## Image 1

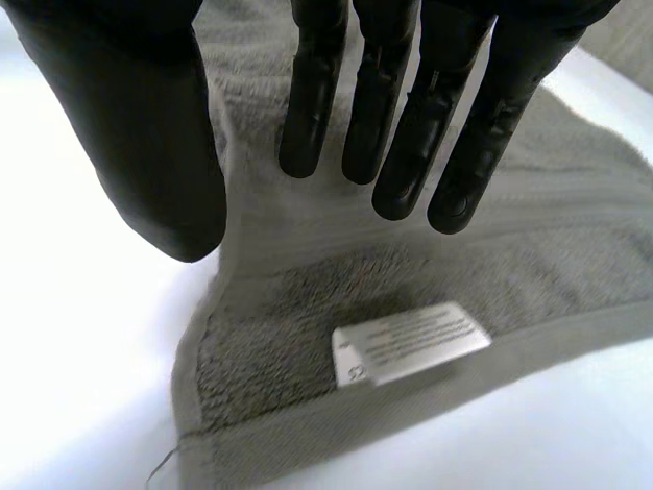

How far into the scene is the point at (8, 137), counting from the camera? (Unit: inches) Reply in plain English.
Around 7.1 inches.
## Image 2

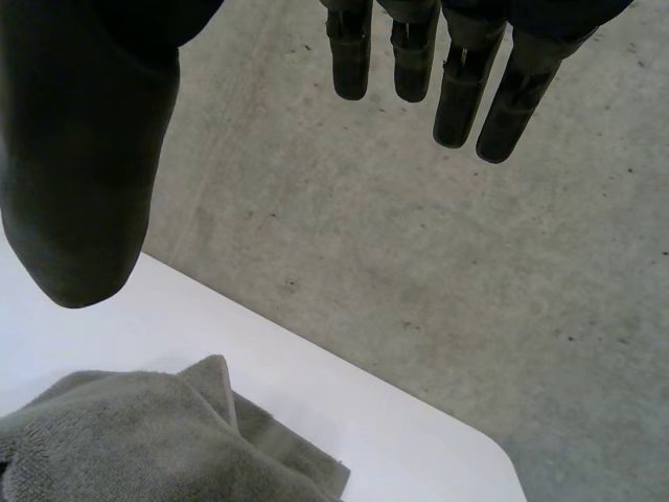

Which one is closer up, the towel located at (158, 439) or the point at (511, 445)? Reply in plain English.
The towel located at (158, 439) is closest.
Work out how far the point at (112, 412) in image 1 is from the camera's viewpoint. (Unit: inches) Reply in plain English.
It's about 5.1 inches away.
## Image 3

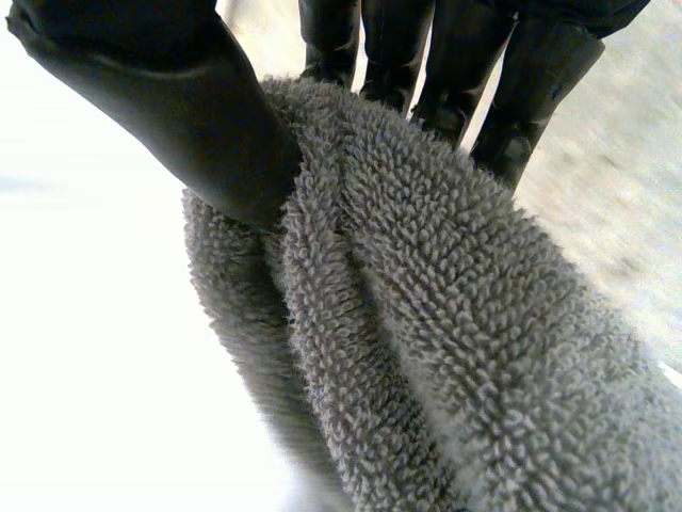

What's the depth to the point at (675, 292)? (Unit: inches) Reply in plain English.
17.5 inches or so.
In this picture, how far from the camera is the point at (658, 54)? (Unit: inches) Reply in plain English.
It's about 16.6 inches away.
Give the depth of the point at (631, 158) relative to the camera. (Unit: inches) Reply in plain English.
The camera is 17.7 inches from the point at (631, 158).
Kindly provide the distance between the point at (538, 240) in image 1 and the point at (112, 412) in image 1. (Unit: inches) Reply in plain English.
It comes to 8.8 inches.
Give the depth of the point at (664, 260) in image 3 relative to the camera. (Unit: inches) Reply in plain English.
About 17.5 inches.
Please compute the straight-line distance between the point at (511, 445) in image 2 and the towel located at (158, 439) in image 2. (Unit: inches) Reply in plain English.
Looks like 23.7 inches.
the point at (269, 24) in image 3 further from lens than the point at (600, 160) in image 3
yes
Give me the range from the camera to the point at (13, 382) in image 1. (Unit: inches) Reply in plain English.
The depth is 5.1 inches.
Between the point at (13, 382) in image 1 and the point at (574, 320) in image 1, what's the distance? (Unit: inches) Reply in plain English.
I get 9.2 inches.
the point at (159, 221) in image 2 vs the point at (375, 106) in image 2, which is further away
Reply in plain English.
The more distant is the point at (159, 221) in image 2.
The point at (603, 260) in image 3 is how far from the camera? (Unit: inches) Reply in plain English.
Close to 18.9 inches.
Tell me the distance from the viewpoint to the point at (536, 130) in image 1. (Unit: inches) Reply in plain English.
Approximately 12.5 inches.
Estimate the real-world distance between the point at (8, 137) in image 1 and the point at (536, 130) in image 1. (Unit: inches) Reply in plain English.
They're about 13.3 inches apart.
